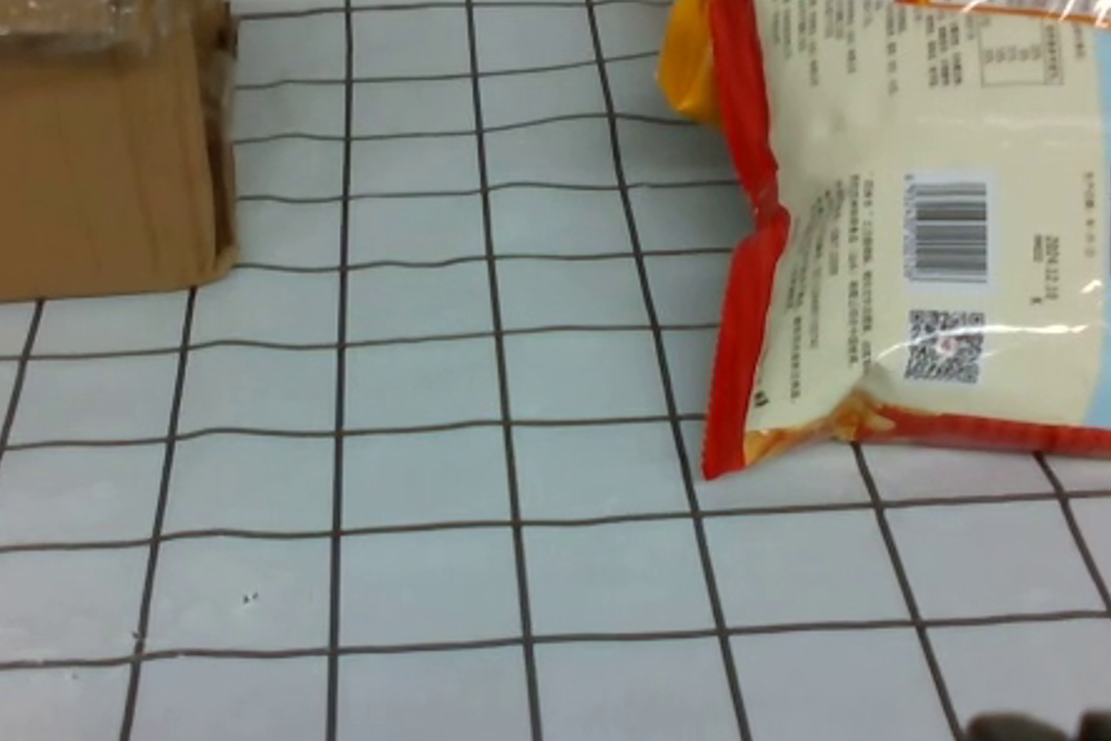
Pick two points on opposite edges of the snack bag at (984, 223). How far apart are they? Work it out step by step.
Physical size ≈ 12.0 cm
Opposite edges: (984, 13), (984, 444)
Size in pixels = 444 - 13 = 431 px
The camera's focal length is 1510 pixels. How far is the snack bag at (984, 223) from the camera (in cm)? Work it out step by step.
Distance from the camera = focal length × physical size / size in pixels = 1510 × 12.0 / 431 = 42.0 cm
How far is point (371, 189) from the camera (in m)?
0.530
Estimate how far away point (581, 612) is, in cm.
39.2
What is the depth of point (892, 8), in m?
0.442
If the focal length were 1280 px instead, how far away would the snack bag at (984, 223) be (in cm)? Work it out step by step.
Distance from the camera = focal length × physical size / size in pixels = 1280 × 12.0 / 431 = 35.6 cm
